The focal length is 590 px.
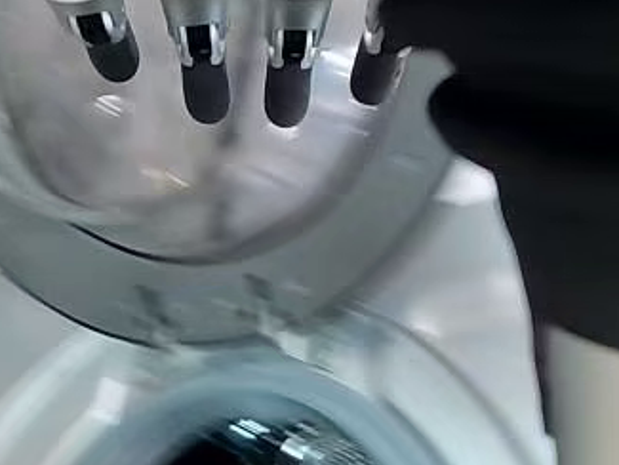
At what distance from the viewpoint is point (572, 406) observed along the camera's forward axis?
0.299 ft

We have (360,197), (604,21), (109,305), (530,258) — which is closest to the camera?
(604,21)

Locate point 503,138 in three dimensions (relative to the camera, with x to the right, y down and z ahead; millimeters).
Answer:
(22, -11, 70)

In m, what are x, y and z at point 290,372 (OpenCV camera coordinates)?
(-0.015, 0.097, 0.415)

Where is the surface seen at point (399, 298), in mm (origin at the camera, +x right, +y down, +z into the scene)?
(58, 44, 409)

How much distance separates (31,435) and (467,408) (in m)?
0.320

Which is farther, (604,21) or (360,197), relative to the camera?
(360,197)

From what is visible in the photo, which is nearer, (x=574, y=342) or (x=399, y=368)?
(x=574, y=342)

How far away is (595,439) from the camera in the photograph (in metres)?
0.091

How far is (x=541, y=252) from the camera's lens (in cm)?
7.8

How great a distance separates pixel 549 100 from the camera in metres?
0.065

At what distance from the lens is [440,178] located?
0.327 m

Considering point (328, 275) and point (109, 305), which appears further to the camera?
point (109, 305)

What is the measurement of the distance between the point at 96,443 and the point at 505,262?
12.56 inches

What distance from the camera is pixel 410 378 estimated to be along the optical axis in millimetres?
385

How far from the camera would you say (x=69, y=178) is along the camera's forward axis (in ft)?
1.220

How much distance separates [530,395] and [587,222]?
31.8cm

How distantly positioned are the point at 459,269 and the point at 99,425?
11.23 inches

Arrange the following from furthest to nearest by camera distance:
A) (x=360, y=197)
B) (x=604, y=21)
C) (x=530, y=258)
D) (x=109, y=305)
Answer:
(x=109, y=305) > (x=360, y=197) > (x=530, y=258) > (x=604, y=21)

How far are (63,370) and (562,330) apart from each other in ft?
1.504

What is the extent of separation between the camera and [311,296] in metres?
0.377

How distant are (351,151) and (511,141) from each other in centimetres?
27.0

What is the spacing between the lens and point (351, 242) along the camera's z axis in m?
0.356
